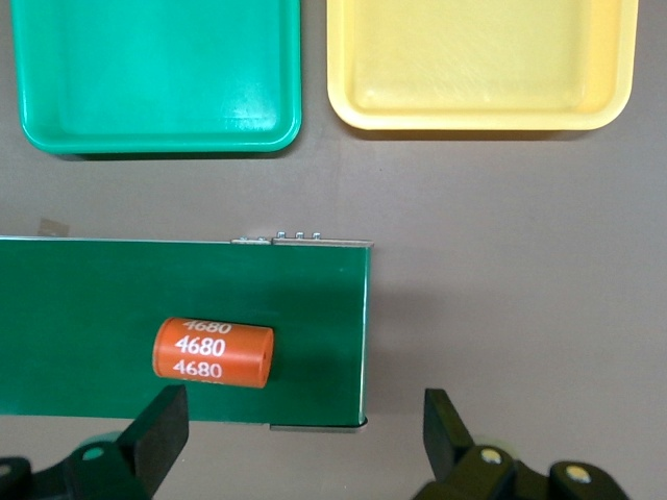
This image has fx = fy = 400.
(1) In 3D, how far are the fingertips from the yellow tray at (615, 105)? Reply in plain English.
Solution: 36.8 cm.
